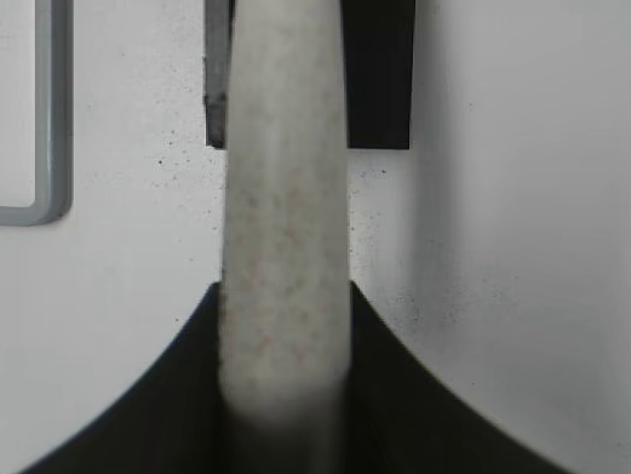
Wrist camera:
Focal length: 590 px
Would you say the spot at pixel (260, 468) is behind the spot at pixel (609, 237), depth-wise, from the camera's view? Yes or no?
no
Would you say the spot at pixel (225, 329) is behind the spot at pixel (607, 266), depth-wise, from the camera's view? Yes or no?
no
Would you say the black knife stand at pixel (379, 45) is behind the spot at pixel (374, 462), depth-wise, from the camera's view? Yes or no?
yes
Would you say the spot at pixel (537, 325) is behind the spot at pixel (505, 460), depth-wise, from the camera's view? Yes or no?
yes
